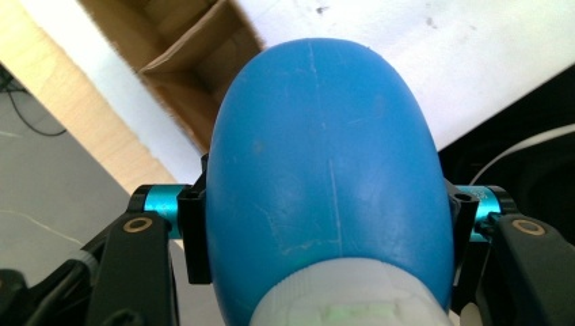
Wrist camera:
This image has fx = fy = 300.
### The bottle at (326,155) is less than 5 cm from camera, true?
nope

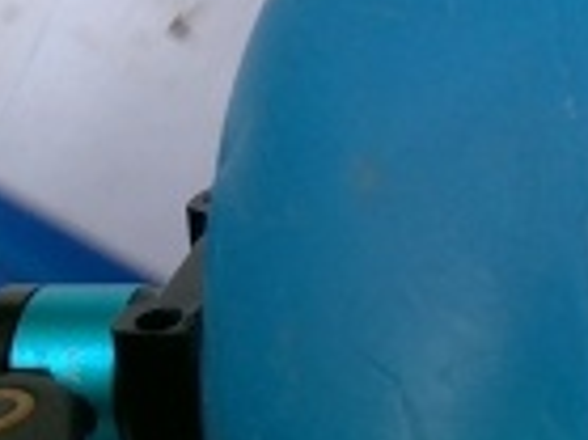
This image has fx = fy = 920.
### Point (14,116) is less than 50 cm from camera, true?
yep

